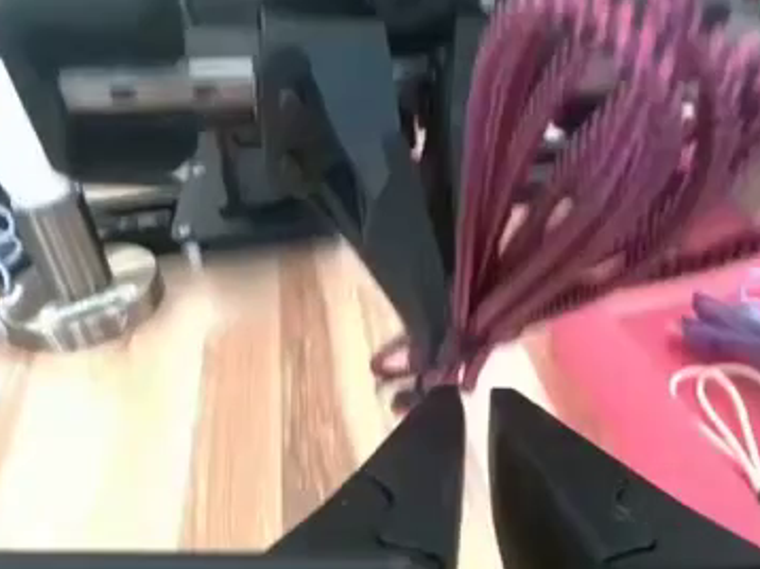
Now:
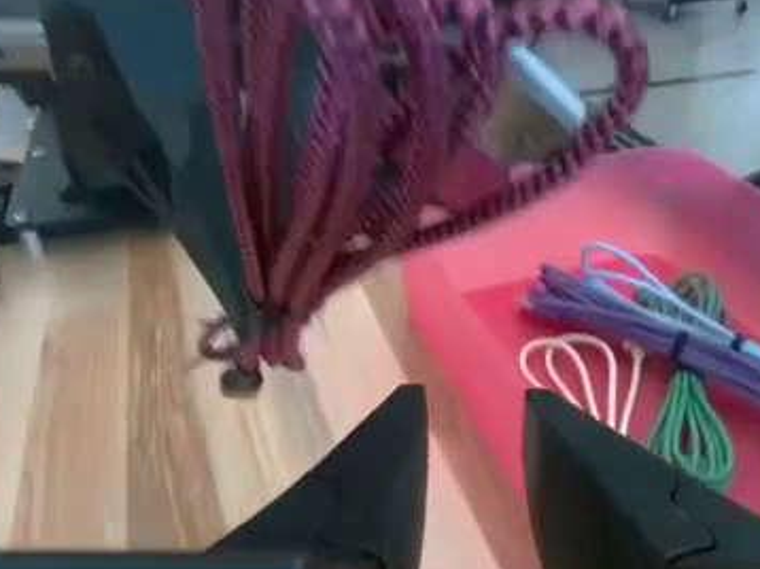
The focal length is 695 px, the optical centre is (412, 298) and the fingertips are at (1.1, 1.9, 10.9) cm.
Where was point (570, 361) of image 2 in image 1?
[724, 392]
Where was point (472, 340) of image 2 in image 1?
[620, 365]
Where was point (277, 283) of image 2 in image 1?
[485, 314]
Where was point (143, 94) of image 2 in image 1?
[342, 127]
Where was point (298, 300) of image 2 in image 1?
[502, 330]
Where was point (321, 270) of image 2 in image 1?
[539, 305]
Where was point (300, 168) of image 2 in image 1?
[550, 209]
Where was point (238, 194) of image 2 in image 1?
[470, 230]
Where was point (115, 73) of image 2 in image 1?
[319, 107]
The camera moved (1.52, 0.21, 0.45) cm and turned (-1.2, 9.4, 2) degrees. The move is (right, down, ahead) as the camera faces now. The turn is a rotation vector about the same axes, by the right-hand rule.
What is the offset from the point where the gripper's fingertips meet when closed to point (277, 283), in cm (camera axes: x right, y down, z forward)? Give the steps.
Match in image 1: (485, 314)
Lens distortion: small
Corrected for the turn = (485, 314) rotated by (1.2, -9.4, -2) degrees = (371, 299)
Parallax in x = 371 - 277 = 94 px
Pixels from centre = 371 - 412 = -41 px
Depth = (focal length * move right - pixels from centre * move ahead) / parallax = (695 * 1.52 - (-41) * 0.45) / 94 = (1056.4 - (-18.45)) / 94 = 1074.85 / 94 = 11.4 cm
Right of the camera = (x - centre x) * depth / focal length = (277 - 412) * 11.4 / 695 = -2.2 cm
Down from the camera = (y - centre y) * depth / focal length = (283 - 298) * 11.4 / 695 = -0.2 cm
Offset = (right, down, depth) - fingertips = (-2.2, -0.2, 11.4) - (1.1, 1.9, 10.9) = (-3.3, -2.1, 0.5) cm
Would the fingertips close on that exact spot? maybe
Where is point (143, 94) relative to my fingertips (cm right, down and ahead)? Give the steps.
Match in image 1: (342, 127)
Lens distortion: small
Corrected for the turn = (342, 127) rotated by (1.2, -9.4, -2) degrees = (217, 110)
Parallax in x = 217 - 143 = 74 px
Pixels from centre = 217 - 412 = -195 px
Depth = (focal length * move right - pixels from centre * move ahead) / parallax = (695 * 1.52 - (-195) * 0.45) / 74 = (1056.4 - (-87.75)) / 74 = 1144.15 / 74 = 15.5 cm
Right of the camera = (x - centre x) * depth / focal length = (143 - 412) * 15.5 / 695 = -6.0 cm
Down from the camera = (y - centre y) * depth / focal length = (94 - 298) * 15.5 / 695 = -4.5 cm
Offset = (right, down, depth) - fingertips = (-6.0, -4.5, 15.5) - (1.1, 1.9, 10.9) = (-7.1, -6.4, 4.6) cm
Would the fingertips close on that exact spot? no
